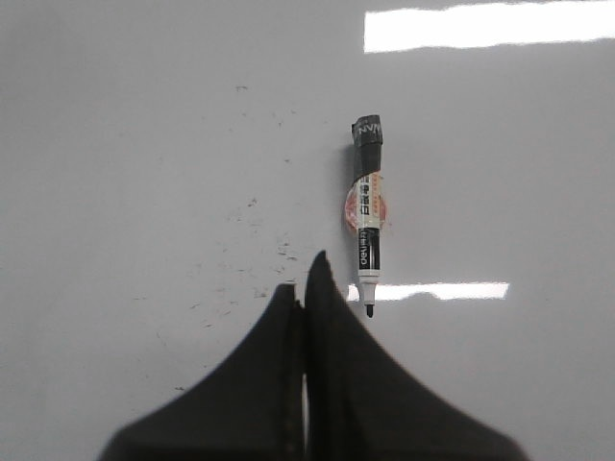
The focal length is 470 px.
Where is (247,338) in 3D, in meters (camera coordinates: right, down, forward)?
(-0.012, 0.026, 0.095)

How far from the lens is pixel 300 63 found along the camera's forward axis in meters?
0.370

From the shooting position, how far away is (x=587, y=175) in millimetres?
345

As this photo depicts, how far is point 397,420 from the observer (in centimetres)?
6.4

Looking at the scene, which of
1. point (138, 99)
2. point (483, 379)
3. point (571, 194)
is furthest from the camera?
point (138, 99)

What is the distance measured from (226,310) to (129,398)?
0.278 feet

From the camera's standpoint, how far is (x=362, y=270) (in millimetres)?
311

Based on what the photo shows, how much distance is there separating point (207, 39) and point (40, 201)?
0.575ft

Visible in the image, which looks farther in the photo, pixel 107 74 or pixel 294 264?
pixel 107 74

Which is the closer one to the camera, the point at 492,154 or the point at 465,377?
the point at 465,377

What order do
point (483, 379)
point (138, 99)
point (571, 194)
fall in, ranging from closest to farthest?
point (483, 379) < point (571, 194) < point (138, 99)

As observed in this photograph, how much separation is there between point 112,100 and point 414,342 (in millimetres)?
287

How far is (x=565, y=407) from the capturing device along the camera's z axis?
1.025 feet

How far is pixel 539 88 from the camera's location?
0.362m

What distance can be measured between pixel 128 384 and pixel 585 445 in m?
0.304

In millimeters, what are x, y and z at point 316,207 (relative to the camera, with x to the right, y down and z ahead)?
(6, -1, 345)

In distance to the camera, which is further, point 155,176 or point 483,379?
point 155,176

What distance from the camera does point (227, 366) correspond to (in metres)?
0.081

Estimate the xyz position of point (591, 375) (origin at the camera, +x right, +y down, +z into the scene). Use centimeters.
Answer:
(18.9, 11.1, 31.6)

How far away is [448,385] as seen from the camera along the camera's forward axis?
31.7cm

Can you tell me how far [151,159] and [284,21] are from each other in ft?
0.498

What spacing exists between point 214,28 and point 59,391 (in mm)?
289

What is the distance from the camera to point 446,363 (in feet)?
1.051
